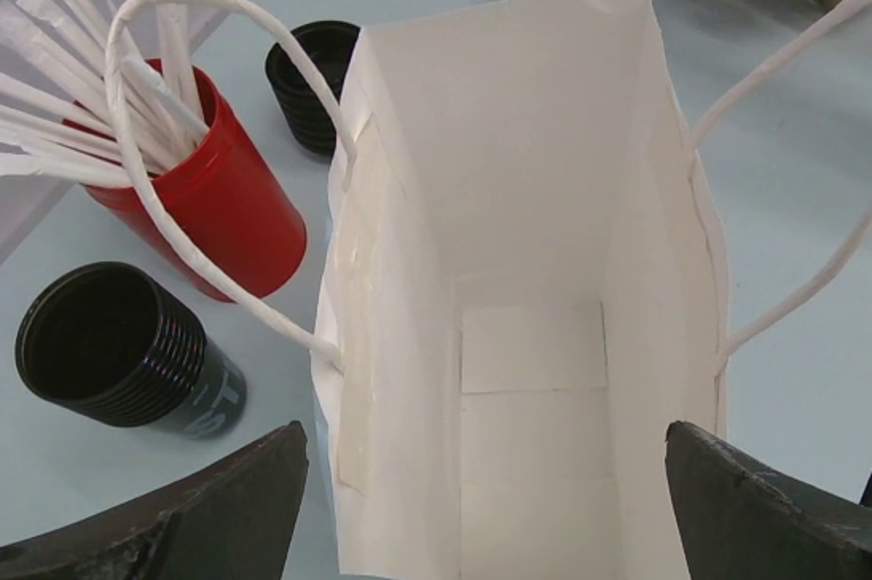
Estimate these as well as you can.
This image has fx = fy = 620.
- Fingertips: closer than 80 cm to the bag at (525, 292)? Return JSON.
- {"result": true}
- Camera view: the black cup at (113, 351) left or right of the gripper? Return JSON.
- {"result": "left"}
- What's the along-axis gap between the gripper tips and the black cup at (113, 351)? (in cm) Return JSON.
- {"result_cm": 18.8}
